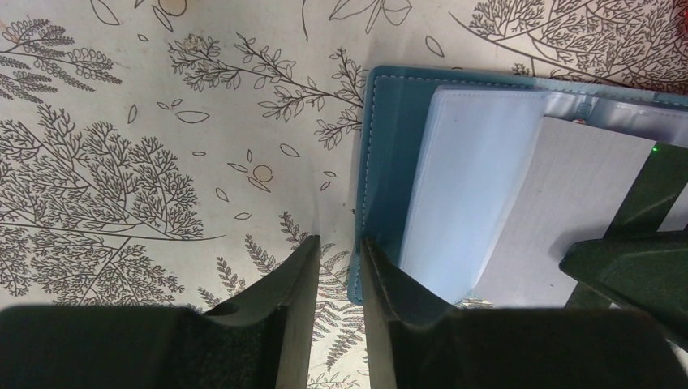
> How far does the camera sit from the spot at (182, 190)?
Roughly 0.137 meters.
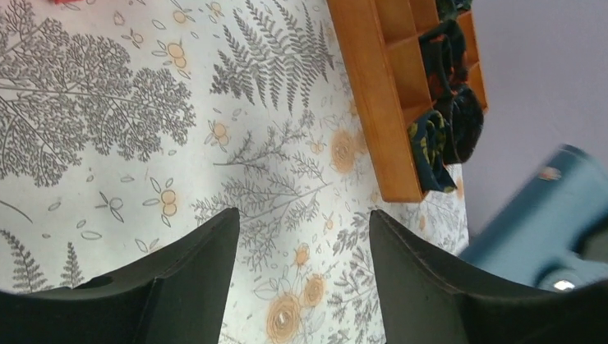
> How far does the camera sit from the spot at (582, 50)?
Roughly 0.546 meters.
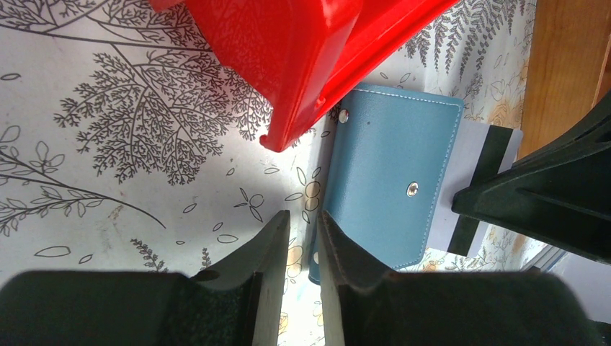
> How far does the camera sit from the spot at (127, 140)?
Roughly 0.102 meters.
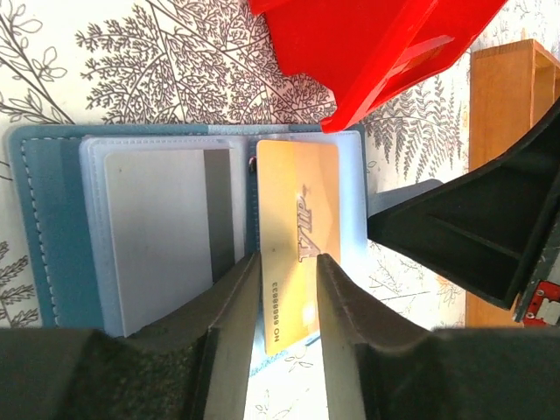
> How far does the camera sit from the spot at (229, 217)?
Roughly 0.135 meters.
